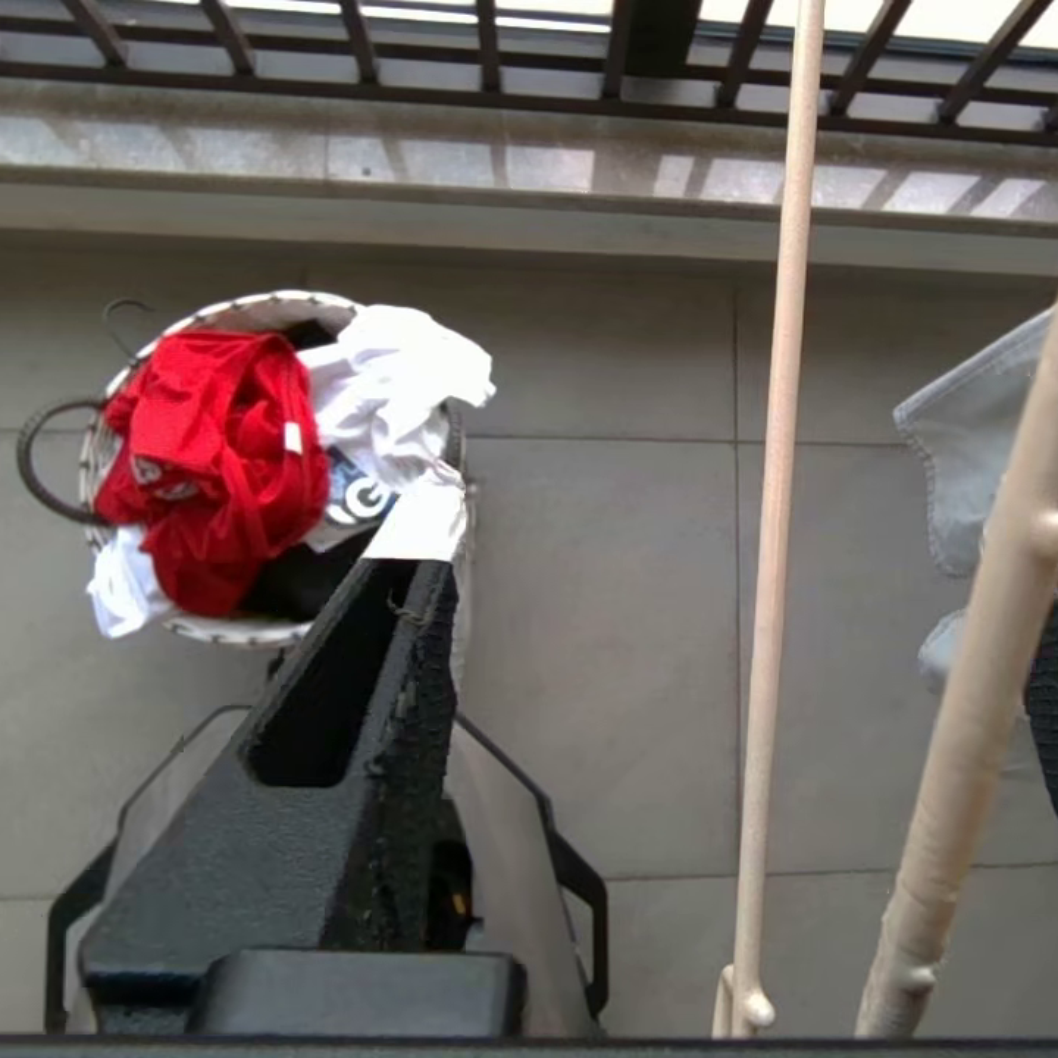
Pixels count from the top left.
Q: The red garment — how wide is it in reality?
A: Looks like 21.2 centimetres.
Q: If I'm looking through this camera, how far away is the laundry basket?
A: About 94.7 centimetres.
